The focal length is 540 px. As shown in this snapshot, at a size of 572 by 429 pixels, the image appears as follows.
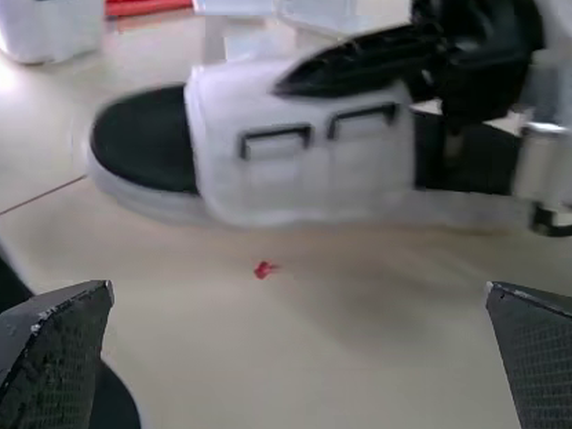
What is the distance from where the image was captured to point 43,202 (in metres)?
0.298

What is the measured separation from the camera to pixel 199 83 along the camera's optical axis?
22.8 cm

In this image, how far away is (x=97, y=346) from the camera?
0.294 feet

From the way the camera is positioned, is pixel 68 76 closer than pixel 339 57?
No

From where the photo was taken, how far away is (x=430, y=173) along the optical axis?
0.253 metres

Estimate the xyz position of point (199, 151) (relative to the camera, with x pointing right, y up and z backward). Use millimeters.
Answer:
(-35, 25, -220)

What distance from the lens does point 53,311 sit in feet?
0.238

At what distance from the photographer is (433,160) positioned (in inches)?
9.88

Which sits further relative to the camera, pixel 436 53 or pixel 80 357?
pixel 436 53

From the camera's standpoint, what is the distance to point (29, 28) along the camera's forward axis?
41.9cm

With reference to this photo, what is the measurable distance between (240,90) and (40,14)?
280 millimetres

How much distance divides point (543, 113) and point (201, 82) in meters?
0.136

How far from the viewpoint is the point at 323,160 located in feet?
0.740

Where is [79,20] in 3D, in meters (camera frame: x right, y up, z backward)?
(-0.168, 0.157, -0.440)

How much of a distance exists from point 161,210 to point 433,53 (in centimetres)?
13.3

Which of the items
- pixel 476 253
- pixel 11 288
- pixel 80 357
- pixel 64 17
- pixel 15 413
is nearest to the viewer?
pixel 15 413

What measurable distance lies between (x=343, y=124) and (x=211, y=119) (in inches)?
2.07

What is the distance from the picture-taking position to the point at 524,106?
0.230 metres

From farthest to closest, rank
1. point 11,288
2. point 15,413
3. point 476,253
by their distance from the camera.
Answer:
point 476,253, point 11,288, point 15,413

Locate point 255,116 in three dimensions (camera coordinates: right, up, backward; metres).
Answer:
(-0.012, 0.038, -0.216)

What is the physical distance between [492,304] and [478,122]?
0.493 ft

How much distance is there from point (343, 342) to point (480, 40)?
0.135 metres

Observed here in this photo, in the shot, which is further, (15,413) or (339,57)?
(339,57)
